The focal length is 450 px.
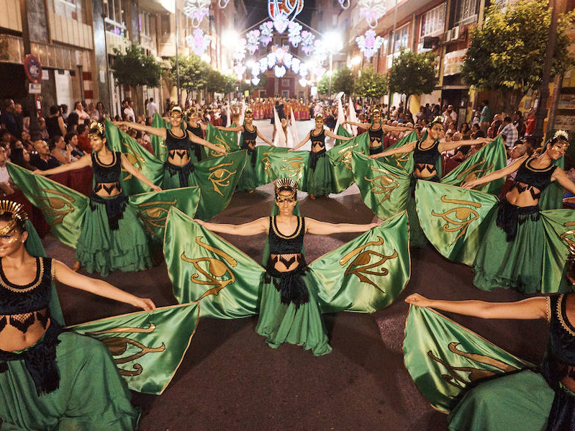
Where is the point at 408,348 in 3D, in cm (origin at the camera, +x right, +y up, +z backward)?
(99, -109, -369)

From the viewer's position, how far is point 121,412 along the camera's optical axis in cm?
334

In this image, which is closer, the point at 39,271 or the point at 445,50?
the point at 39,271

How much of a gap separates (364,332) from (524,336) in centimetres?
179

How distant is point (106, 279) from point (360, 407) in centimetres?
413

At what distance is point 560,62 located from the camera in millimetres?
12880

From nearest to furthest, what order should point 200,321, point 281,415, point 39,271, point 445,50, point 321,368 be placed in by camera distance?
point 39,271
point 281,415
point 321,368
point 200,321
point 445,50

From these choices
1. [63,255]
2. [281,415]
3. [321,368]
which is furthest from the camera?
[63,255]

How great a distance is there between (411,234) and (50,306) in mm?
6056

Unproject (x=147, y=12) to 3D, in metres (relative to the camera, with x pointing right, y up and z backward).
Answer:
(-10.93, 15.89, -34.70)

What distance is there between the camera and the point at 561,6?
15442mm

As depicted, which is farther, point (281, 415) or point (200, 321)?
point (200, 321)

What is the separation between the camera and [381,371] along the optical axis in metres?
4.39

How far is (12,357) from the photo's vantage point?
9.66ft

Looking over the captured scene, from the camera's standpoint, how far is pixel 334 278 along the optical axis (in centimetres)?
497

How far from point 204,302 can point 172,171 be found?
3.95 m

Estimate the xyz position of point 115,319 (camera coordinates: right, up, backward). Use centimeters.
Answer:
(-132, -80, -338)

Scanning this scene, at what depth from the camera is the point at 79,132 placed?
1209 cm

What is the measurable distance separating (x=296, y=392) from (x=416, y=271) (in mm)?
3573

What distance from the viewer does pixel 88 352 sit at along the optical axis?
3.11 meters

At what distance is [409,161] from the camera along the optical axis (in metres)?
10.8

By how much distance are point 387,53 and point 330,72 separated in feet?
19.2

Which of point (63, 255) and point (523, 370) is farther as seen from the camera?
point (63, 255)
